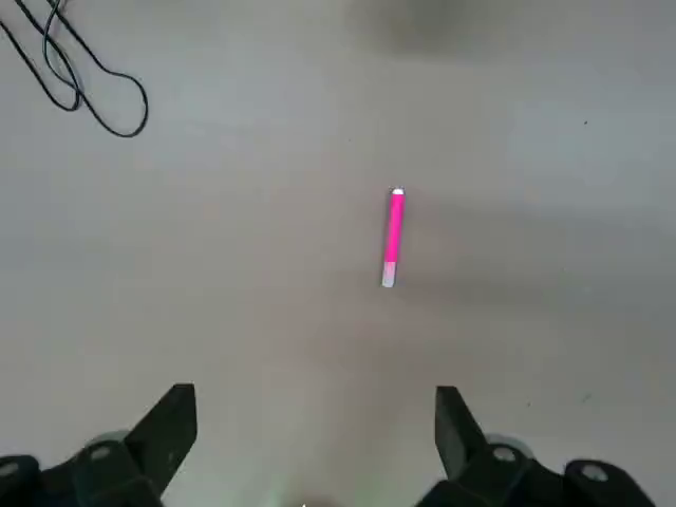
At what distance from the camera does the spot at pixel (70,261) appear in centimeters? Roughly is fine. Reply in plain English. Depth: 58 cm.
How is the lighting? The lighting is soft and somewhat dim, with faint shadows and reflections on the surface.
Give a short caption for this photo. Gripper above a lone marker
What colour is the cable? Black
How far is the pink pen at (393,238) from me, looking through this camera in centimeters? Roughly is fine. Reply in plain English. That's 54 cm.
